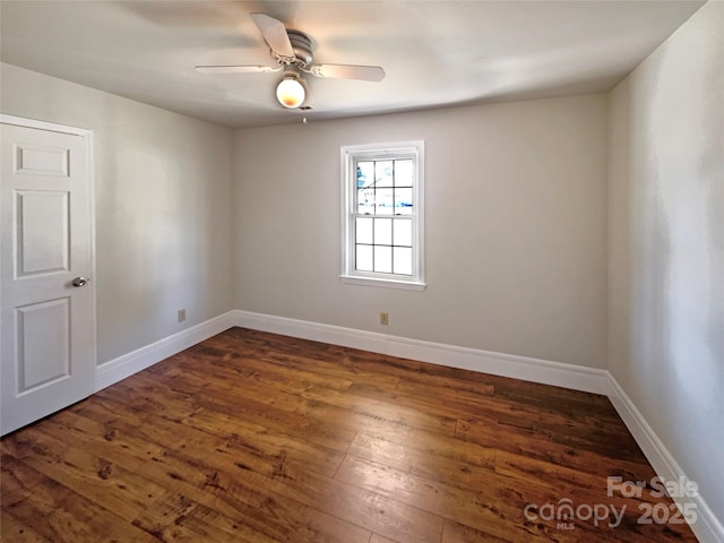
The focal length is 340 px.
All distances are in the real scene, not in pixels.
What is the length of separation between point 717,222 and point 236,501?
258cm

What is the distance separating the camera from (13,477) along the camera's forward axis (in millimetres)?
1859

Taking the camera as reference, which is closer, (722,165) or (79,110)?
(722,165)

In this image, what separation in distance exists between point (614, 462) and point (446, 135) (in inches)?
106

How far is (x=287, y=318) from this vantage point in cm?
400

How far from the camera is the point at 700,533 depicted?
1516 mm

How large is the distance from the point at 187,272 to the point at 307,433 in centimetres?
233

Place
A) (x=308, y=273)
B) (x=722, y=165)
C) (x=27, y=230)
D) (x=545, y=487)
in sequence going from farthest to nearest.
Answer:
(x=308, y=273), (x=27, y=230), (x=545, y=487), (x=722, y=165)

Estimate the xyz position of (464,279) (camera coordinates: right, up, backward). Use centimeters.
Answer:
(95, -8, -317)

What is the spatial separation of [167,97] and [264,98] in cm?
81

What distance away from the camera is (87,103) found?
2611 millimetres

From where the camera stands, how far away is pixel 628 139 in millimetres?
2307

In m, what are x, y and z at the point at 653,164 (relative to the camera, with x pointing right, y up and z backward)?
(1.71, 0.63, -1.99)

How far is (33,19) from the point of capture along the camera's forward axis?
1687 millimetres

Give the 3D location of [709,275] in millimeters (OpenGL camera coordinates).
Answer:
(1549, -18, -1515)

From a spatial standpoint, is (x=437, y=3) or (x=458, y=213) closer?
(x=437, y=3)

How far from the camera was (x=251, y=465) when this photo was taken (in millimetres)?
1968

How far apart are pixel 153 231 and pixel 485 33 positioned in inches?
123

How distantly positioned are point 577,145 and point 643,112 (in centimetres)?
60

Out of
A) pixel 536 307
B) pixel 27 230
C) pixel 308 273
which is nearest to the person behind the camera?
pixel 27 230

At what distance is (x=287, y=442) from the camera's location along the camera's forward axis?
216cm

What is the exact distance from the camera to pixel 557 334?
2889 mm

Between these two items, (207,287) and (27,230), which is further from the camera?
(207,287)
